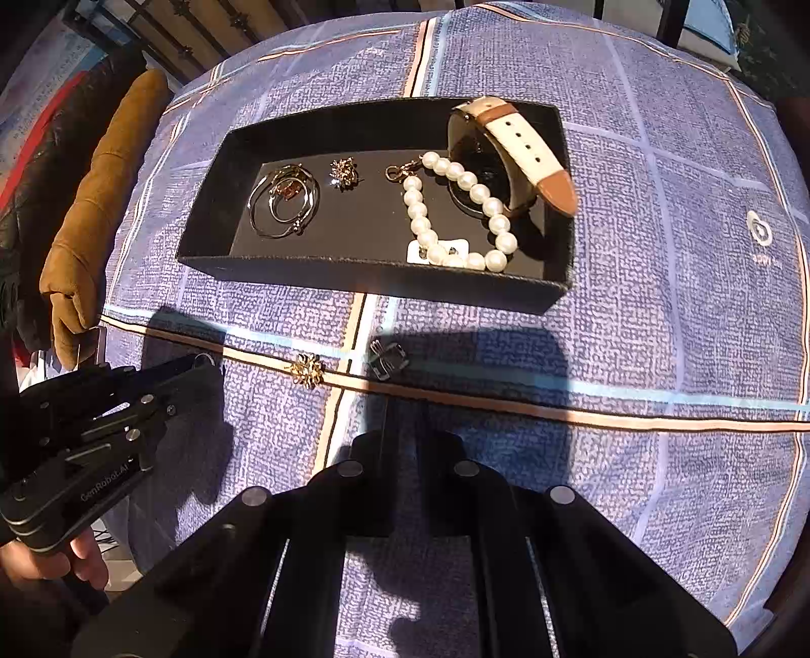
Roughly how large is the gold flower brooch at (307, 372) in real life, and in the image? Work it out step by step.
Actual size ≈ 1.8 cm
Edge pixels: (304, 387), (311, 353)
Size in pixels = √((311 - 304)² + (387 - 353)²) = 35 px
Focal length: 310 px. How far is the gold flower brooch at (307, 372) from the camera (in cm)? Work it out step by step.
Depth = focal length × actual size / size in pixels = 310 × 1.8 / 35 = 15.9 cm
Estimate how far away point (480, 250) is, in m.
0.144
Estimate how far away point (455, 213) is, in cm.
15.1
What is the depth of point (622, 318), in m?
0.119
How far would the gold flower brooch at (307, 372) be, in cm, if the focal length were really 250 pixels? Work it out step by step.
Depth = focal length × actual size / size in pixels = 250 × 1.8 / 35 = 12.9 cm
